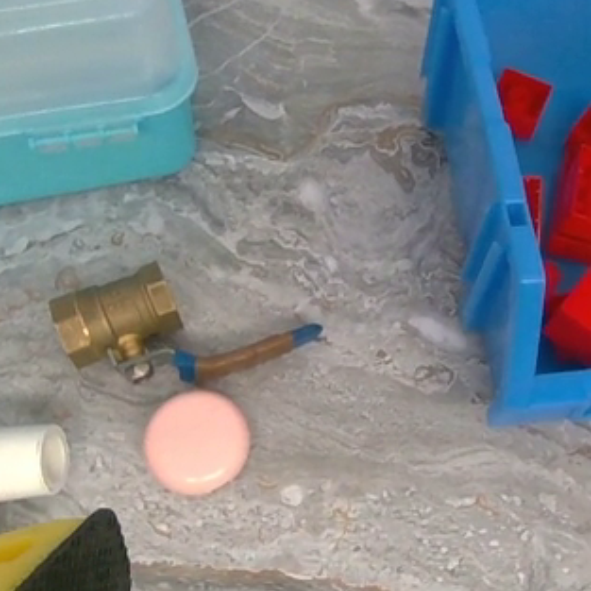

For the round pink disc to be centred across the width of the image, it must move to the right.
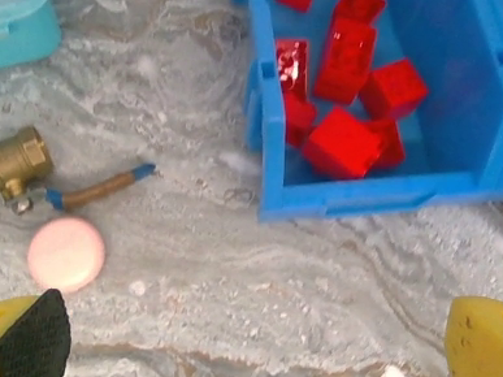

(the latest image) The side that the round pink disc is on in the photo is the left.
